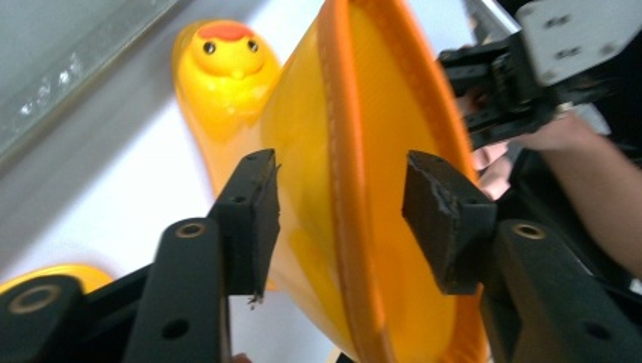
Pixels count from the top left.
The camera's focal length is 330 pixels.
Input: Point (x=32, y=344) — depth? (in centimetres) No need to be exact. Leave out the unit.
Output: 5
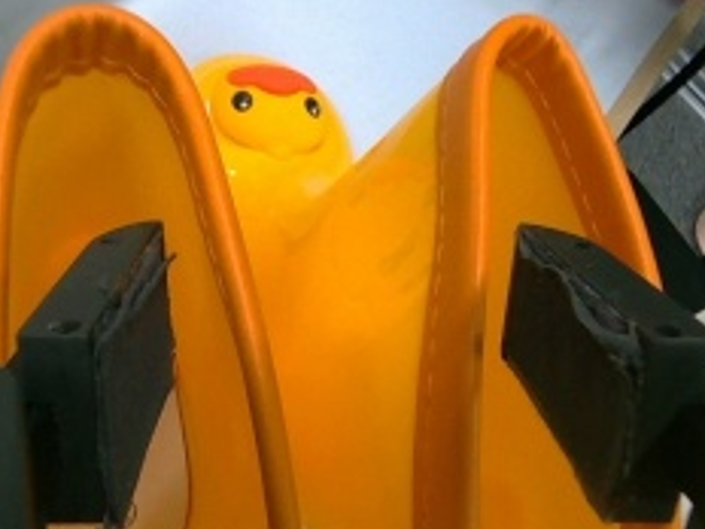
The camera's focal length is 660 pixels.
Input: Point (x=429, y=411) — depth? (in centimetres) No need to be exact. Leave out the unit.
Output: 12
